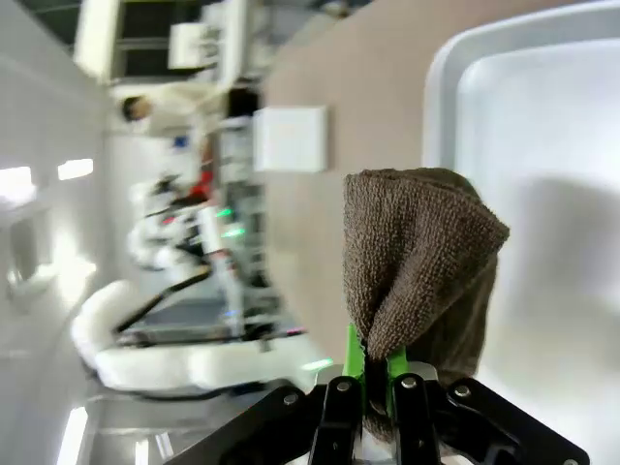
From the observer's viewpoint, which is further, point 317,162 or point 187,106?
point 187,106

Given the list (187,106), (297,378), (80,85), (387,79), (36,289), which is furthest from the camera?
(80,85)

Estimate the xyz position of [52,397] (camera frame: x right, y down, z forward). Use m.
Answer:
(-2.144, 1.314, 2.255)

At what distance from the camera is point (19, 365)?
1.863 metres

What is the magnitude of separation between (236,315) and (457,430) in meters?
2.391

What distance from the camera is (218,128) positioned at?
2.101 meters

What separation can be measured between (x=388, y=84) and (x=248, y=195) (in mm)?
2048

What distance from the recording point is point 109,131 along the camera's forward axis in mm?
4878

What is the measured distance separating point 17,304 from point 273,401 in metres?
2.946

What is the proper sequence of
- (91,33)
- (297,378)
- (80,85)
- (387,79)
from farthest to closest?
1. (91,33)
2. (80,85)
3. (297,378)
4. (387,79)

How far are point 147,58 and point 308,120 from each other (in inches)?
227.78

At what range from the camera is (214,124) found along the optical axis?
208.2 centimetres

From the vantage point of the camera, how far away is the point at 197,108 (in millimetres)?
2043

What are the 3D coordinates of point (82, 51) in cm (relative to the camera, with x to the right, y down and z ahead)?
(-340.2, -293.1, 408.8)

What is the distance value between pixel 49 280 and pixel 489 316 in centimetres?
354.8

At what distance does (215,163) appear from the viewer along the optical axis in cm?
214.8

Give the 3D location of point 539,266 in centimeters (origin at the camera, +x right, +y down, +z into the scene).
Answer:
(16.5, 1.7, 21.1)

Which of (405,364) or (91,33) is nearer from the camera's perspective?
(405,364)

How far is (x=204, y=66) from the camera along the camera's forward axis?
4.340 meters

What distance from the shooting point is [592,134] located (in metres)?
0.159

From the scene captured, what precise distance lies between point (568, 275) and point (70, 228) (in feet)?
14.007

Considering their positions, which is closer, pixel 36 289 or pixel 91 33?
pixel 36 289

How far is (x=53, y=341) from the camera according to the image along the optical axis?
2.562 meters
